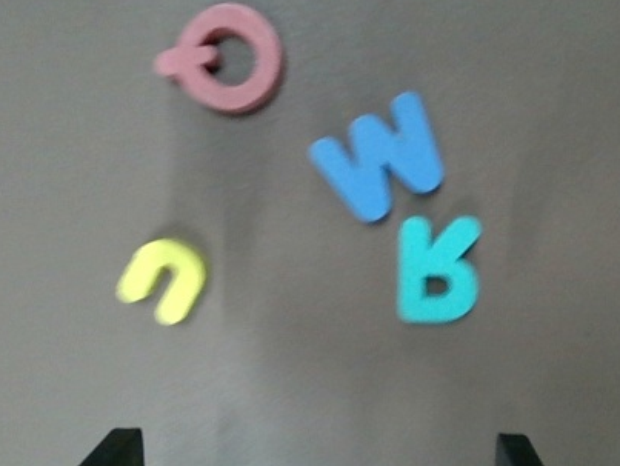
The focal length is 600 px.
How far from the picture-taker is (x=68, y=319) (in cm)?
20.8

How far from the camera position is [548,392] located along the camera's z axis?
7.75 inches

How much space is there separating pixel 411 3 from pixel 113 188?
0.114m

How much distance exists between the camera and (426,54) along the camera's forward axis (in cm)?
19.0

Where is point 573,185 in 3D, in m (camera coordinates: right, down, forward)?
(0.087, -0.016, 0.190)

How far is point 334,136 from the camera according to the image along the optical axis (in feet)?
0.638

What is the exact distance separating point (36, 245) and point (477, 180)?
14.8cm

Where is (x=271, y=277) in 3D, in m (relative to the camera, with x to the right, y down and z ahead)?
(-0.012, 0.015, 0.201)

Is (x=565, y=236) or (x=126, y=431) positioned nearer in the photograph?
(x=126, y=431)

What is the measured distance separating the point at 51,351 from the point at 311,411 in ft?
0.298

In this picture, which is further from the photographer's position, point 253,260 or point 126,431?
point 253,260

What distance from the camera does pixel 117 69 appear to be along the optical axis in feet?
0.650

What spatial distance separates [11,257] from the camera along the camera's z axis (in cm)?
20.7

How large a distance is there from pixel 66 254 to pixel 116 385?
4.7cm

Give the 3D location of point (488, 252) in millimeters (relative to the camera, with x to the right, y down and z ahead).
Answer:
(59, 7, 194)

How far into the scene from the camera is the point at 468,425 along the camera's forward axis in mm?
200

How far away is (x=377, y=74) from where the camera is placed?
0.628 feet

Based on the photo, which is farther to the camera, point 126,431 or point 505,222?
point 505,222

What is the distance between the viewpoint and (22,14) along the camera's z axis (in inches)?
7.83

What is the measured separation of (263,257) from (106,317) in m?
0.057

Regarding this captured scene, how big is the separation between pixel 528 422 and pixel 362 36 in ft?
0.462
